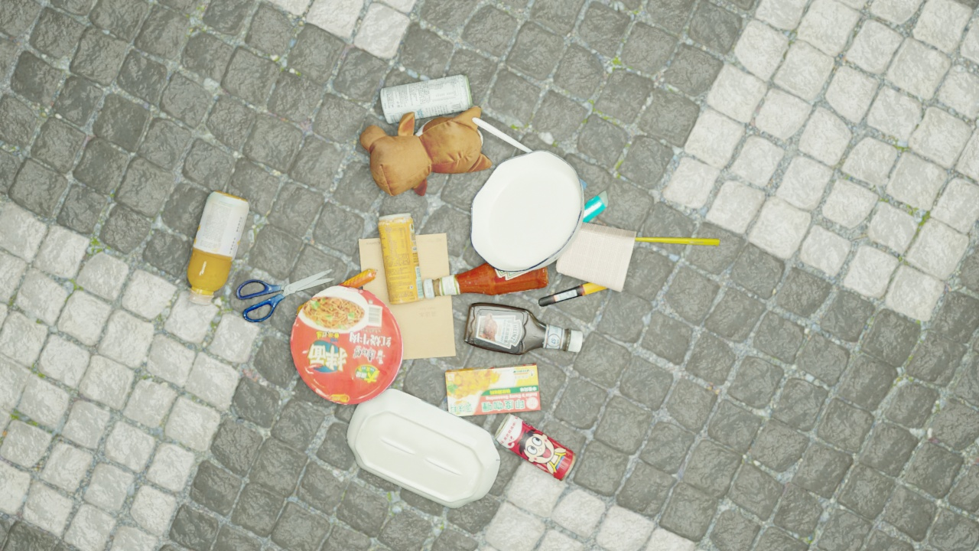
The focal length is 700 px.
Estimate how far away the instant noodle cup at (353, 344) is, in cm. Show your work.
Edge pixels: (344, 286), (344, 404)
Real size ≈ 19.5 cm
Apparent size = 404 - 286 = 118 px
Depth = focal length * real size / apparent size = 700 * 19.5 / 118 = 115.7 cm
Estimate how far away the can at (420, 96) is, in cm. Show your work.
Edge pixels: (381, 106), (470, 91)
Real size ≈ 14.9 cm
Apparent size = sqrt((470 - 381)^2 + (106 - 91)^2) = 90 px
Depth = focal length * real size / apparent size = 700 * 14.9 / 90 = 115.9 cm
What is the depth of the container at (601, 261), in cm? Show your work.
Edge pixels: (557, 259), (626, 277)
Real size ≈ 11.5 cm
Apparent size = sqrt((626 - 557)^2 + (277 - 259)^2) = 71 px
Depth = focal length * real size / apparent size = 700 * 11.5 / 71 = 113.4 cm
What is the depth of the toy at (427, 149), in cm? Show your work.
Edge pixels: (370, 170), (480, 133)
Real size ≈ 19.0 cm
Apparent size = sqrt((480 - 370)^2 + (170 - 133)^2) = 116 px
Depth = focal length * real size / apparent size = 700 * 19.0 / 116 = 114.7 cm
